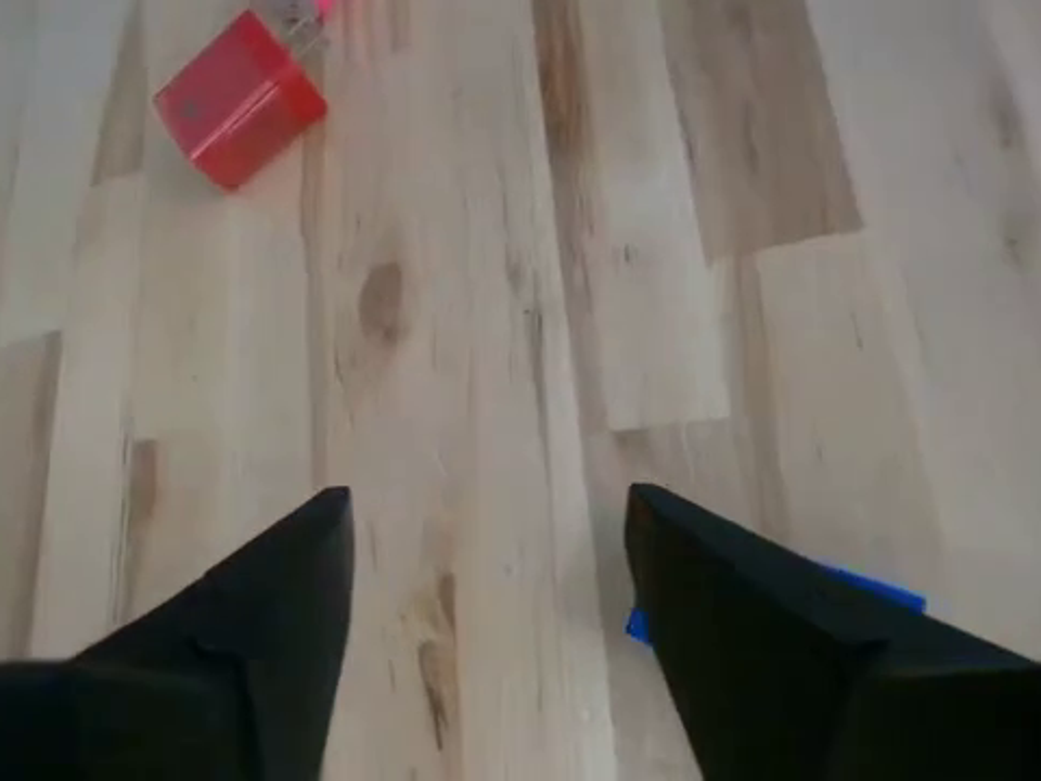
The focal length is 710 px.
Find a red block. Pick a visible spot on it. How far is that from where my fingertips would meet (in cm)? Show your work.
Where the fingertips would meet: at (504, 509), depth ≈ 10.9 cm
Red block: at (241, 100), depth ≈ 26.7 cm
Forward = object depth - fingertip depth = 26.7 - 10.9 = 15.8 cm
Right of the fingertips ≈ -8.5 cm
Down from the fingertips ≈ -12.9 cm
Distance = sqrt(forward^2 + right^2 + down^2) = sqrt(15.8^2 + (-8.5)^2 + (-12.9)^2) = 22.1 cm
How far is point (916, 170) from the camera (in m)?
0.199
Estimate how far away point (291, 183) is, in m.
0.282
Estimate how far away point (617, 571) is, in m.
0.201
